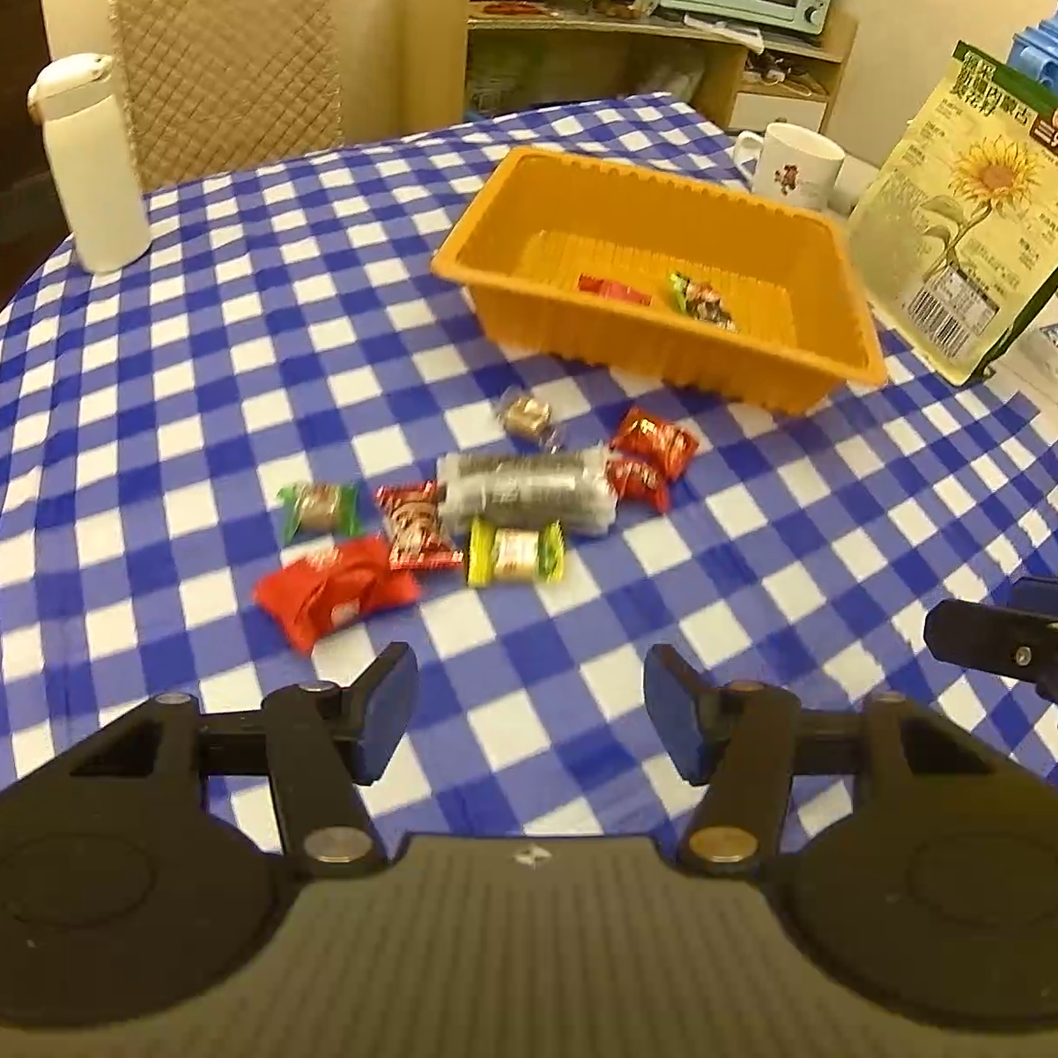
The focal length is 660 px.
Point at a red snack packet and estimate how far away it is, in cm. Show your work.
Pixel: (643, 433)
Opposite edges: (621, 423), (689, 461)
Apparent span = sqrt((689 - 621)**2 + (461 - 423)**2) = 78 px
Actual span ~ 4.4 cm
Distance = focal length * actual span / apparent span = 660 * 4.4 / 78 = 37.2 cm
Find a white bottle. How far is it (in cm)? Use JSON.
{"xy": [75, 107], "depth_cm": 33.4}
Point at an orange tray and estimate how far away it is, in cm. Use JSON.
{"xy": [550, 219], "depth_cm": 50.6}
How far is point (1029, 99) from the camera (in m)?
0.336
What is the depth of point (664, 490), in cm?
35.0
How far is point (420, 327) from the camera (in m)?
0.424
